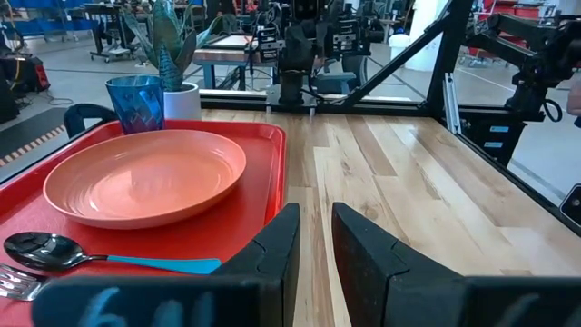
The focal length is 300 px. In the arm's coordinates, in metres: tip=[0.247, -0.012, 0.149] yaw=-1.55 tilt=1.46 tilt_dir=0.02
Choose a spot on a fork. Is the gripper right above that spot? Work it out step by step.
Fork: pixel (23, 284)
Going straight down, the gripper lands: below the picture
Gap right in the picture ~ -0.244 m
Gap up in the picture ~ 0.093 m
Picture right, in the arm's axes = (cos(yaw), sin(yaw)) = (cos(-1.55), sin(-1.55)) = (0.021, -1.000)
Picture up, in the arm's axes = (-sin(yaw), cos(yaw)) = (1.000, 0.021)
Move = gap right * picture right + gap up * picture up = -0.244 * (0.021, -1.000) + 0.093 * (1.000, 0.021) = (0.088, 0.246) m
Target = tip + move = (0.247, -0.012) + (0.088, 0.246) = (0.335, 0.234) m
Distance to move = sqrt(0.088**2 + 0.246**2) = 0.261 m
Lined up (within 0.02 m)? 0.261 >= 0.02, so no
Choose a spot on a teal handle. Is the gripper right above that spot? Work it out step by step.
Teal handle: pixel (201, 266)
Going straight down, the gripper lands: below the picture
Gap right in the picture ~ -0.098 m
Gap up in the picture ~ 0.127 m
Picture right, in the arm's axes = (cos(yaw), sin(yaw)) = (cos(-1.55), sin(-1.55)) = (0.021, -1.000)
Picture up, in the arm's axes = (-sin(yaw), cos(yaw)) = (1.000, 0.021)
Move = gap right * picture right + gap up * picture up = -0.098 * (0.021, -1.000) + 0.127 * (1.000, 0.021) = (0.125, 0.101) m
Target = tip + move = (0.247, -0.012) + (0.125, 0.101) = (0.372, 0.089) m
Distance to move = sqrt(0.125**2 + 0.101**2) = 0.161 m
Lined up (within 0.02 m)? 0.161 >= 0.02, so no
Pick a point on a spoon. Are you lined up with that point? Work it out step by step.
Spoon: pixel (47, 252)
Going straight down, the gripper lands: below the picture
Gap right in the picture ~ -0.235 m
Gap up in the picture ~ 0.116 m
Picture right, in the arm's axes = (cos(yaw), sin(yaw)) = (cos(-1.55), sin(-1.55)) = (0.021, -1.000)
Picture up, in the arm's axes = (-sin(yaw), cos(yaw)) = (1.000, 0.021)
Move = gap right * picture right + gap up * picture up = -0.235 * (0.021, -1.000) + 0.116 * (1.000, 0.021) = (0.111, 0.237) m
Target = tip + move = (0.247, -0.012) + (0.111, 0.237) = (0.358, 0.225) m
Distance to move = sqrt(0.111**2 + 0.237**2) = 0.262 m
Lined up (within 0.02 m)? 0.262 >= 0.02, so no
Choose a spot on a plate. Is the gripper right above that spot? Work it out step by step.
Plate: pixel (142, 181)
Going straight down, the gripper lands: below the picture
Gap right in the picture ~ -0.228 m
Gap up in the picture ~ 0.284 m
Picture right, in the arm's axes = (cos(yaw), sin(yaw)) = (cos(-1.55), sin(-1.55)) = (0.021, -1.000)
Picture up, in the arm's axes = (-sin(yaw), cos(yaw)) = (1.000, 0.021)
Move = gap right * picture right + gap up * picture up = -0.228 * (0.021, -1.000) + 0.284 * (1.000, 0.021) = (0.279, 0.234) m
Target = tip + move = (0.247, -0.012) + (0.279, 0.234) = (0.526, 0.222) m
Distance to move = sqrt(0.279**2 + 0.234**2) = 0.364 m
Lined up (within 0.02 m)? 0.364 >= 0.02, so no
